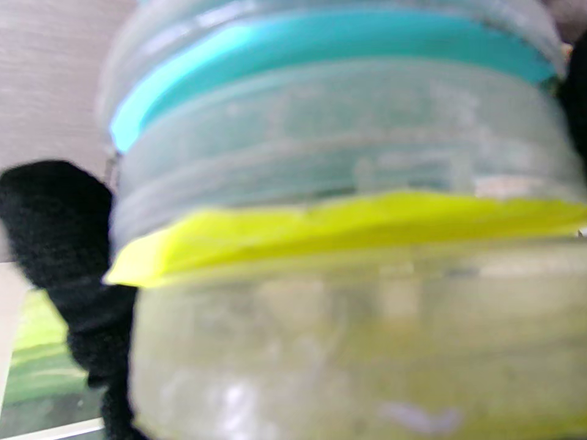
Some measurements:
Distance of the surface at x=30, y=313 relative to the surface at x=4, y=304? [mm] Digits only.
37
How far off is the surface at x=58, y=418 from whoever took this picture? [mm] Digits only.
449
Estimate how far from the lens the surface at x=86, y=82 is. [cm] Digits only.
17.8
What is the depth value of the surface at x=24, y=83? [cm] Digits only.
17.6
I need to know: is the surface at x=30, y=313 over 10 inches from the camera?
Yes
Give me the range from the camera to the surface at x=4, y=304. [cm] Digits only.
50.3
